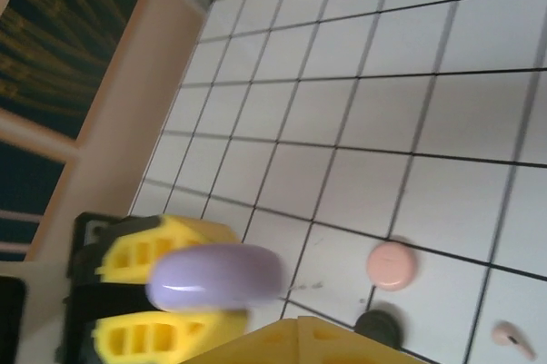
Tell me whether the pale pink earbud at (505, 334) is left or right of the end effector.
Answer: Right.
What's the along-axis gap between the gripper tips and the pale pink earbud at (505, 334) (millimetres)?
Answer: Around 151 mm.
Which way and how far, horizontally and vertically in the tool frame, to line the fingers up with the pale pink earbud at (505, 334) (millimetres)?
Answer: 178 mm to the right, then 158 mm down.
